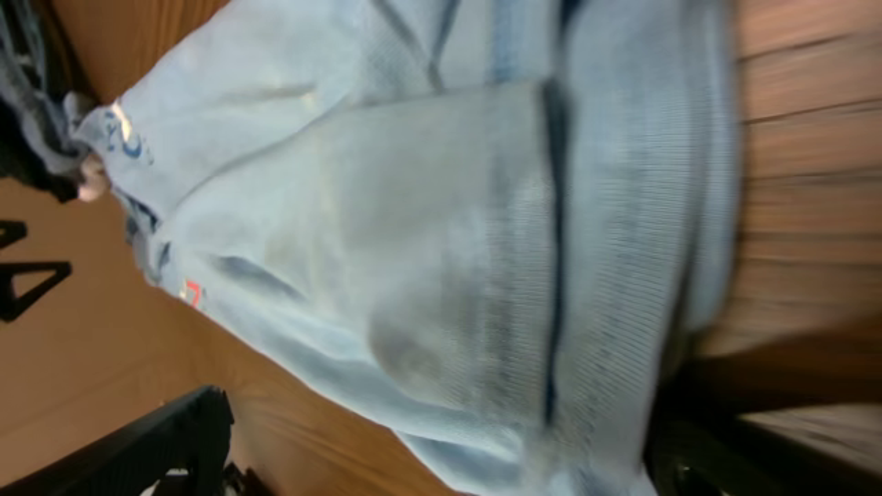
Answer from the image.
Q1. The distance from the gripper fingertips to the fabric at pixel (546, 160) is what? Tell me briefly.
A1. I estimate 57 millimetres.

